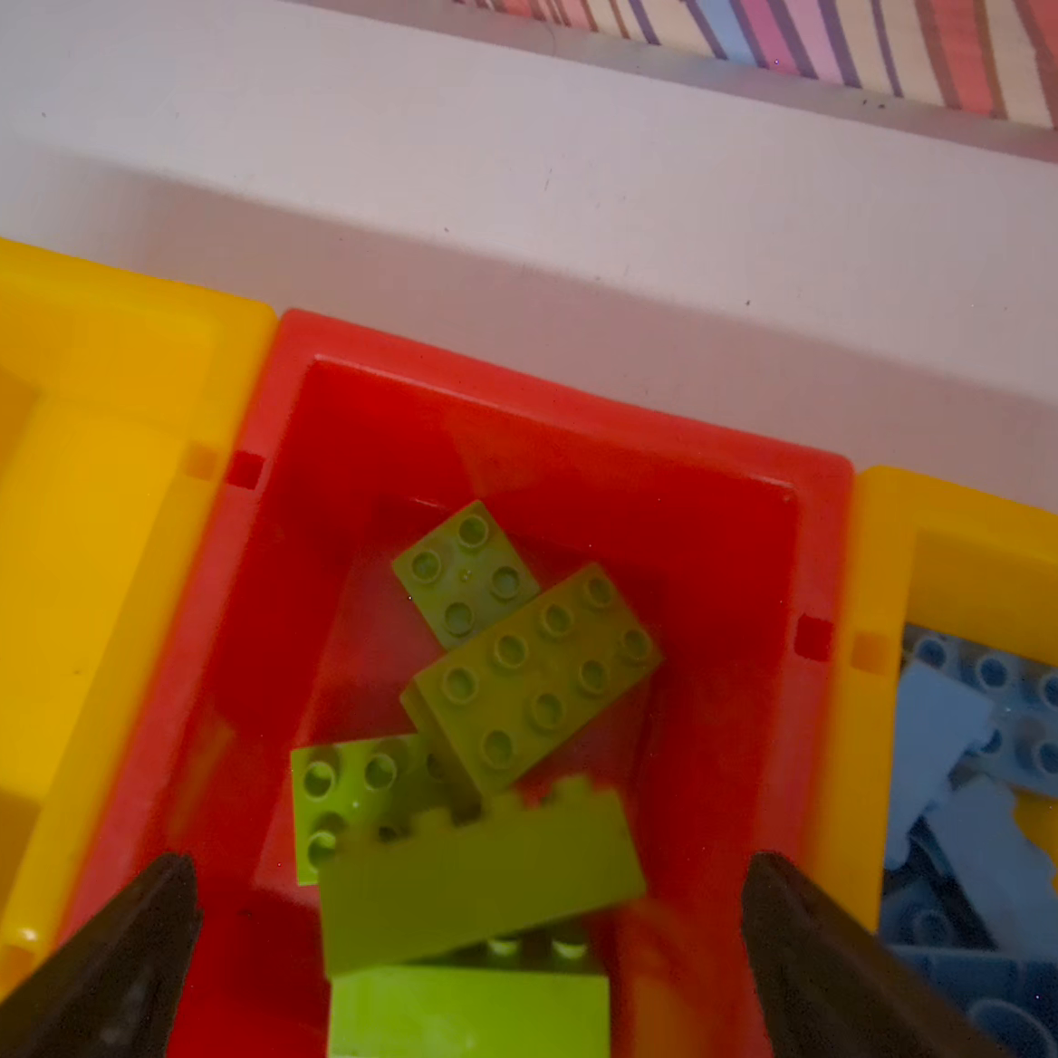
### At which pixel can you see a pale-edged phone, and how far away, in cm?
no pale-edged phone in this image

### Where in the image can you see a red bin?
565,422

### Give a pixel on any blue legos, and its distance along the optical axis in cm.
989,848, 14.1 centimetres

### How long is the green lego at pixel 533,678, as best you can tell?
approx. 6.1 centimetres

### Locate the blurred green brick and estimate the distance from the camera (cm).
482,884, 13.7 centimetres

